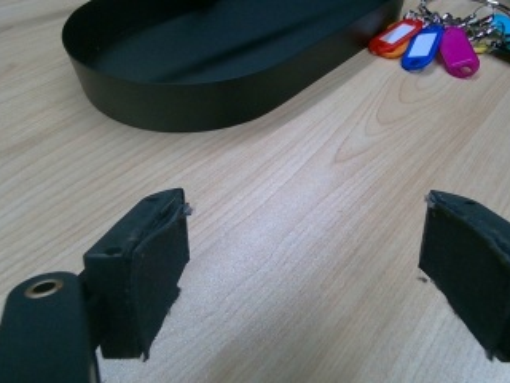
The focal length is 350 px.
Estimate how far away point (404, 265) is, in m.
0.149
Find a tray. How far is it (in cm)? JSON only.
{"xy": [172, 104], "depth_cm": 18.5}
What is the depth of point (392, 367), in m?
0.122
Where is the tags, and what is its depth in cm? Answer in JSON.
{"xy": [443, 45], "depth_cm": 26.1}
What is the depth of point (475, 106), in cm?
22.7
